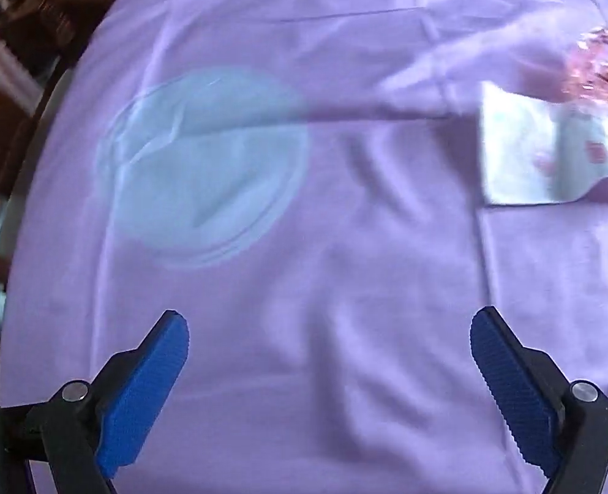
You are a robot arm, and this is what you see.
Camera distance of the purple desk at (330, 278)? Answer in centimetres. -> Depth: 21.0 cm.
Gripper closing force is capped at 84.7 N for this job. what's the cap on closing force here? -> 84.7 N
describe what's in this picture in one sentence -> Two gripper fingers with blue pads are over a wrinkled purple cloth with a pale blue circle at the upper left, and a whitish wrapper-like item and a shiny pink item at the right edge.
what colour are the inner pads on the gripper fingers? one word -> Blue
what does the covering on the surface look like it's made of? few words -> Wrinkled fabric cloth
